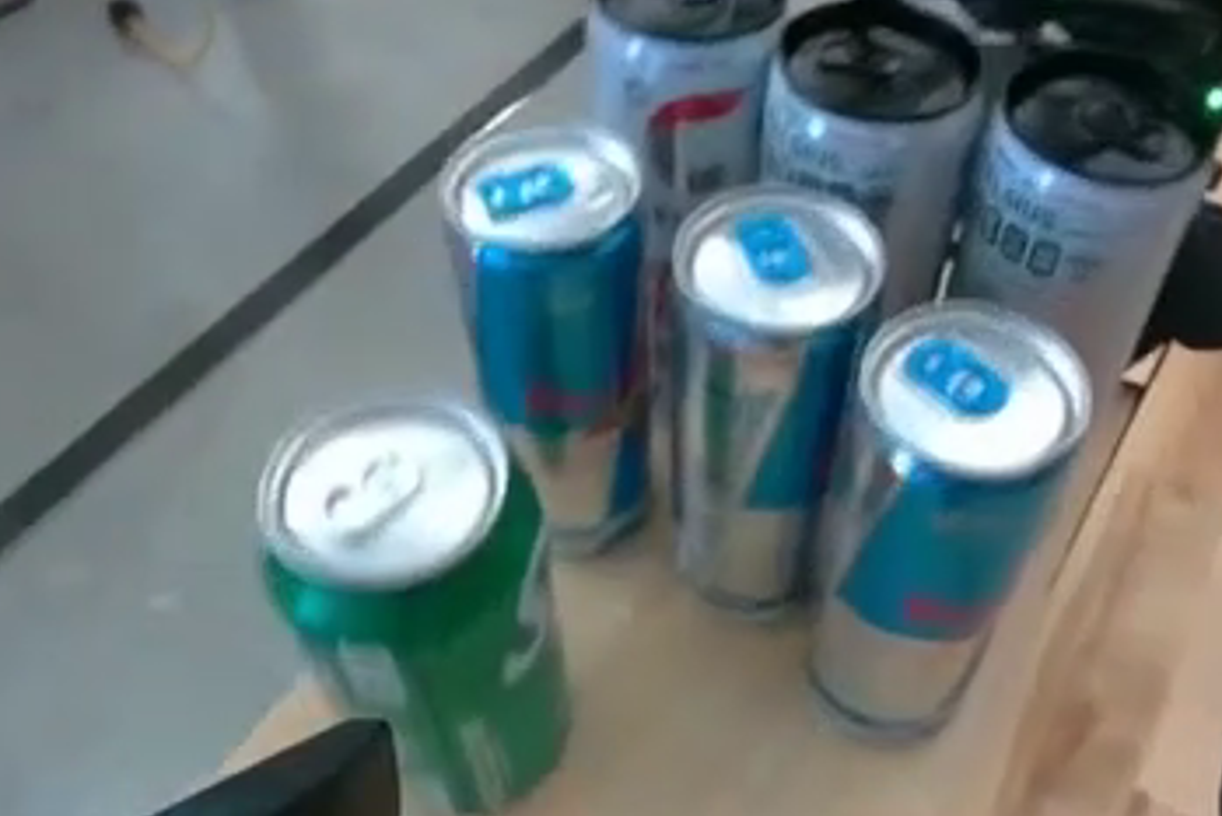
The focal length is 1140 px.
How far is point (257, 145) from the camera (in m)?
2.06
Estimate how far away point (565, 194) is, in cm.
29.2
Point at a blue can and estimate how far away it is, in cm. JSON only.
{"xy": [782, 253], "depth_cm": 28.2}
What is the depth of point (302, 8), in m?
2.31
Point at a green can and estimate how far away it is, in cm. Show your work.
Pixel: (400, 513)
Edges: (299, 631), (551, 592)
Apparent span = sqrt((551 - 299)^2 + (631 - 592)^2) = 255 px
Actual span ≈ 5.8 cm
Depth = focal length * actual span / apparent span = 1140 * 5.8 / 255 = 25.9 cm
